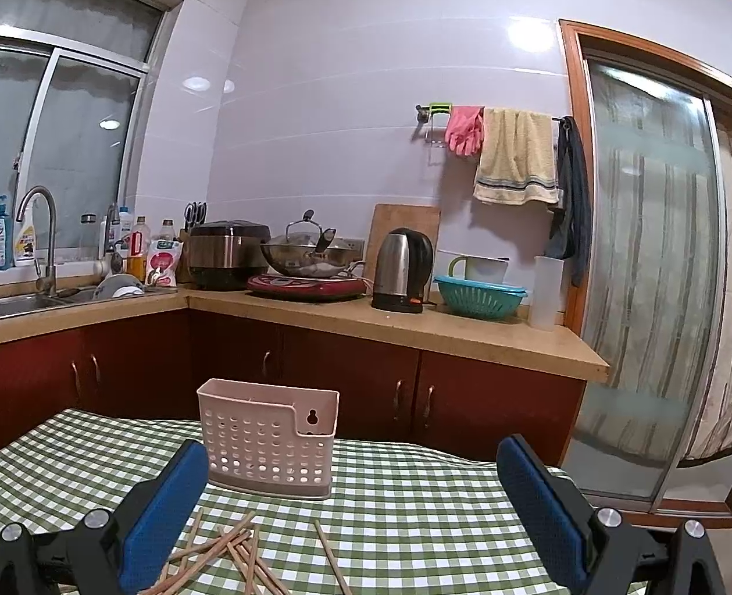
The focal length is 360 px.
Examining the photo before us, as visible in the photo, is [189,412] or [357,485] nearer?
[357,485]

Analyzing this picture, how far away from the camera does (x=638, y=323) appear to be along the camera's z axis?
1.172 m

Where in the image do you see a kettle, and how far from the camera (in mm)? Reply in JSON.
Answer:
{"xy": [404, 271], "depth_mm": 957}

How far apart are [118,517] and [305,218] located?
1.026 m

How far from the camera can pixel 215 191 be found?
164.8 centimetres

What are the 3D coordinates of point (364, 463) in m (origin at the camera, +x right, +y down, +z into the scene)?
(0.000, 0.267, 0.535)

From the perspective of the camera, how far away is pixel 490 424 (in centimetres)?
69.6

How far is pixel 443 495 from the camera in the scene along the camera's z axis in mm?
456

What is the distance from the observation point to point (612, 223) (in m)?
1.210

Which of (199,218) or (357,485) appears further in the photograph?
(199,218)

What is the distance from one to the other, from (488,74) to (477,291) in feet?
2.950

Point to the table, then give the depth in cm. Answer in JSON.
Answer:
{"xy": [465, 533], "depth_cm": 37.2}

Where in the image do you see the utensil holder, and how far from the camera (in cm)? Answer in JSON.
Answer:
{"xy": [267, 442], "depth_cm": 41.0}

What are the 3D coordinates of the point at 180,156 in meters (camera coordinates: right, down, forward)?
(-0.879, -0.715, 1.471)

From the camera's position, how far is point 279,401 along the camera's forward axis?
464mm

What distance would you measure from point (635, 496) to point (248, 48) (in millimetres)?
3026

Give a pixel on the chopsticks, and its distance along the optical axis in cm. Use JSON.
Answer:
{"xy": [256, 579], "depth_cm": 26.9}

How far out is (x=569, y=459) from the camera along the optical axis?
1.285 m

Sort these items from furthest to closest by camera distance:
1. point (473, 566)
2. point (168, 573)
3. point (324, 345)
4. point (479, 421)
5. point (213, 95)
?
point (213, 95) → point (324, 345) → point (479, 421) → point (473, 566) → point (168, 573)

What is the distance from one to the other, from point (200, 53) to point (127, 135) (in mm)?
588

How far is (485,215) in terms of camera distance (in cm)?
119.6
